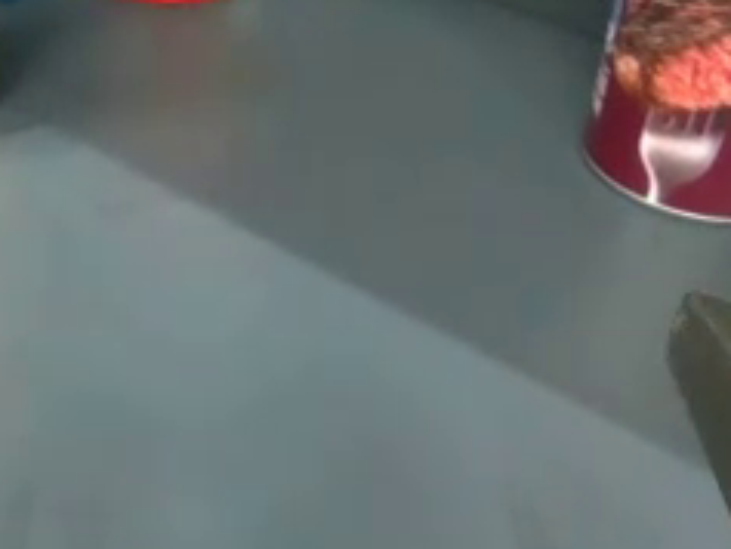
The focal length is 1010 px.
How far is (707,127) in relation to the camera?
28.1cm

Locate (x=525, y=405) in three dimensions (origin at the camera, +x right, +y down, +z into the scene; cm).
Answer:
(3.7, 3.1, 24.2)

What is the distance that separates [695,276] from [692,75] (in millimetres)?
52

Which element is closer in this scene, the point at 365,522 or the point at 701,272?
the point at 365,522

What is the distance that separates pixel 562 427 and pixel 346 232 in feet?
0.258

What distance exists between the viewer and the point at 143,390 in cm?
22.9

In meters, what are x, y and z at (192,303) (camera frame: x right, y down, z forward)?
(-0.044, 0.007, 0.251)

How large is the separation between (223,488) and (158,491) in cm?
1.4

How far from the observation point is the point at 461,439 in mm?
232

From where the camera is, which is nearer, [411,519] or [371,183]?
[411,519]

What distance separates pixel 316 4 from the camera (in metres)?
0.365

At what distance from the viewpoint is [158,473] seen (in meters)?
0.213

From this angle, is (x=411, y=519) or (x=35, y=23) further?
(x=35, y=23)

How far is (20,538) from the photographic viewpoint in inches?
7.73

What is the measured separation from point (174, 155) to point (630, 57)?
5.02 inches

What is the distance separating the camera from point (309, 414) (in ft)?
0.757

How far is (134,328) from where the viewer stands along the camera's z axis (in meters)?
0.243

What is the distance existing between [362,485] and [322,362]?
0.036 metres

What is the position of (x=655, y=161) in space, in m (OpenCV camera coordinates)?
(0.078, -0.030, 0.292)

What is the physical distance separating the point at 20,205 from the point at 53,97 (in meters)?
0.053

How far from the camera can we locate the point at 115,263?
0.848 ft
